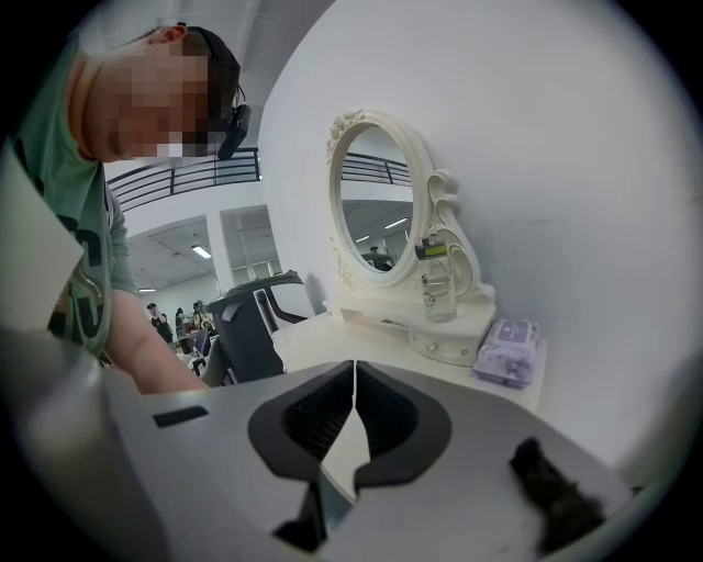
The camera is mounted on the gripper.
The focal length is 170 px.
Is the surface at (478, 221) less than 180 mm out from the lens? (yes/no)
no
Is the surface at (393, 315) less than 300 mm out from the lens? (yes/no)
no
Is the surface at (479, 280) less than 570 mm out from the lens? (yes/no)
yes
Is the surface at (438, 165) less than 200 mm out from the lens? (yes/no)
no
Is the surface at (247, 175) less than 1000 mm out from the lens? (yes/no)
no
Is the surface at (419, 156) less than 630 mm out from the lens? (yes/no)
yes
